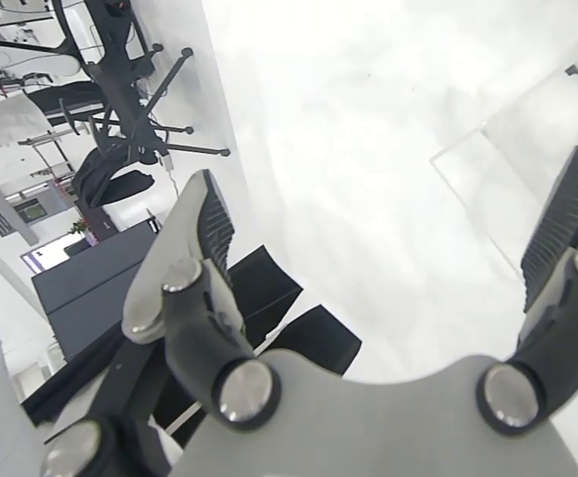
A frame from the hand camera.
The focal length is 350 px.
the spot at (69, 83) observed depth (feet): 9
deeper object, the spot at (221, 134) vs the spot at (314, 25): spot at (221, 134)
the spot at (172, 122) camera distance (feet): 9
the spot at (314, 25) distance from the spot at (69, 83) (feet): 10
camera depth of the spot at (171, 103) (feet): 9
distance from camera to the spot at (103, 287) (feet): 15
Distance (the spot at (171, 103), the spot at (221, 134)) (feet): 2
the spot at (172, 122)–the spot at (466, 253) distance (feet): 10
